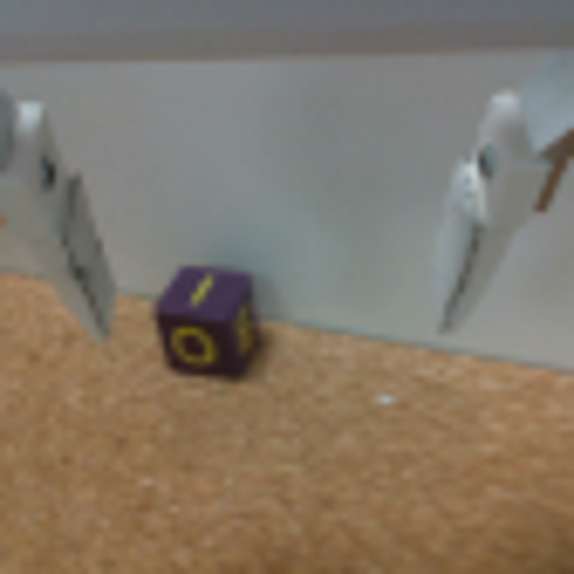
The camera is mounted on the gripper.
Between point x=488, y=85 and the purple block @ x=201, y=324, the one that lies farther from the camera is the purple block @ x=201, y=324.
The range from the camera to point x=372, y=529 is 10.3 inches.
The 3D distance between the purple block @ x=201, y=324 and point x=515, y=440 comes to 5.4 inches.
